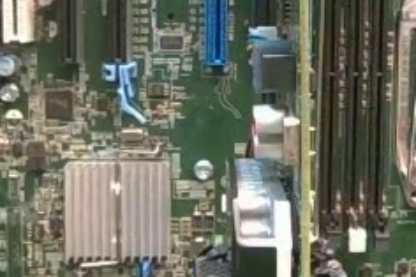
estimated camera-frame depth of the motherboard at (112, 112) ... 29.6 centimeters
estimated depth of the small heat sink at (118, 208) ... 29.6 centimeters
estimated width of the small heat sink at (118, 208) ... 4.5 centimeters
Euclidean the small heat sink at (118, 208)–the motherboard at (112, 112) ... 4.2 centimeters
